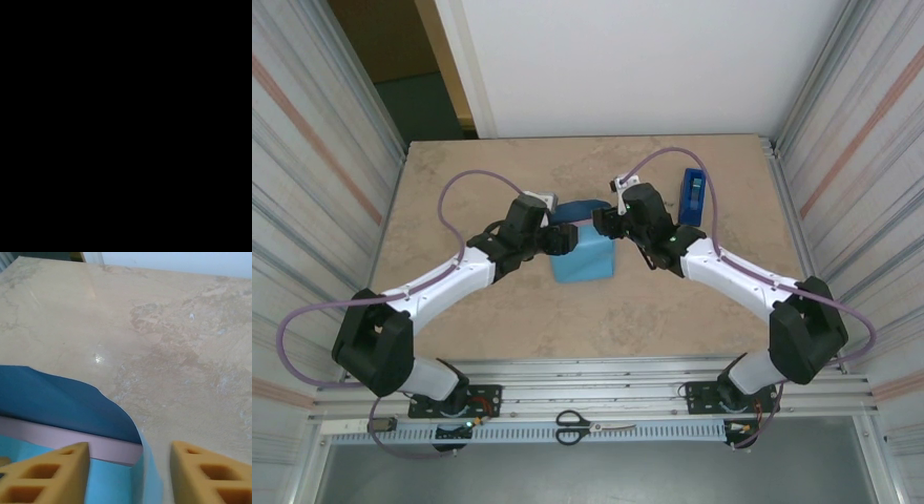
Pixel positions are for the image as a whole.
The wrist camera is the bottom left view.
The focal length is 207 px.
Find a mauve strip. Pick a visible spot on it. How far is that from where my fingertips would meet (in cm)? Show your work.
Where the fingertips would meet: pixel (130, 451), depth ≈ 9.4 cm
Mauve strip: pixel (57, 436), depth ≈ 15.1 cm
Ahead = object depth - fingertip depth = 15.1 - 9.4 = 5.7 cm
Right of the fingertips ≈ -5.3 cm
Down from the fingertips ≈ 1.0 cm
Distance = √(ahead² + right² + down²) = √(5.7² + (-5.3)² + 1.0²) = 7.8 cm
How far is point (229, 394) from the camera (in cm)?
29.6
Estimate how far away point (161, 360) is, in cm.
34.6
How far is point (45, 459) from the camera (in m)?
0.07
